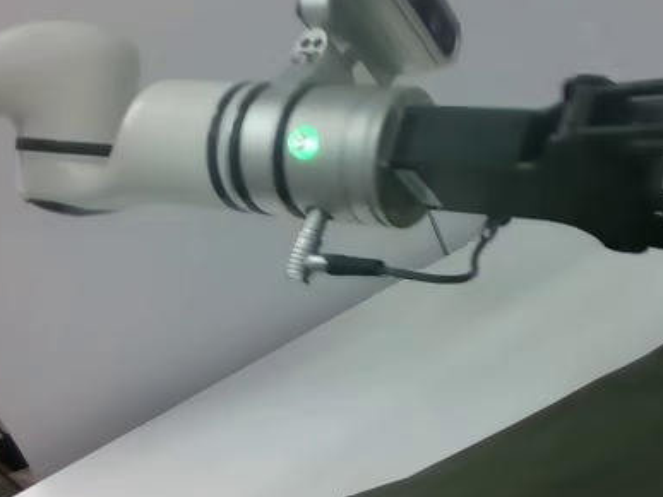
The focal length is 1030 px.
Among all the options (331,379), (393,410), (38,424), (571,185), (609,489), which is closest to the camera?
(571,185)

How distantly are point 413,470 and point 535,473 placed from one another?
9.2 centimetres

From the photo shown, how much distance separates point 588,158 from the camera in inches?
14.15

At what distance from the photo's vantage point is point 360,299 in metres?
0.89

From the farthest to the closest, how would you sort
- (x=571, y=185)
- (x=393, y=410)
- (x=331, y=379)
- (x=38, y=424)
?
1. (x=38, y=424)
2. (x=331, y=379)
3. (x=393, y=410)
4. (x=571, y=185)

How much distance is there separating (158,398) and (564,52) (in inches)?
18.08

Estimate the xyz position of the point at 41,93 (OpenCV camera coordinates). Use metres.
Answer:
(-0.127, -0.068, 0.465)

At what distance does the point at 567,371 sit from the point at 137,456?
0.34 m

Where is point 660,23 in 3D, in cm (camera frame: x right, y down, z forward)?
(29.3, -20.1, 92.4)

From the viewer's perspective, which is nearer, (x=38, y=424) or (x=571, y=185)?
(x=571, y=185)

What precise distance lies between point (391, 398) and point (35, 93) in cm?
31.3

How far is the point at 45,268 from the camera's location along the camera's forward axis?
829 mm

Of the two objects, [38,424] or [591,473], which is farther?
[38,424]

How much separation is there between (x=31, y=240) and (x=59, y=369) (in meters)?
0.11

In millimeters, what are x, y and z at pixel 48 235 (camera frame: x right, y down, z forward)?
(-221, -10, 824)

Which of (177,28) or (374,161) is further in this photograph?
(177,28)

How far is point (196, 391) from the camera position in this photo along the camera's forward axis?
0.88m

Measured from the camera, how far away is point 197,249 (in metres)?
0.86

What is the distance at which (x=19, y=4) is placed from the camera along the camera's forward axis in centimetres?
78.1

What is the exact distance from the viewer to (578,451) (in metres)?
0.50

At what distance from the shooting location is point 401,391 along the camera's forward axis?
0.67 m

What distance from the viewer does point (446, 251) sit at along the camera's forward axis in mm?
908

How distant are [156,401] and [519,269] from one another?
0.32 m
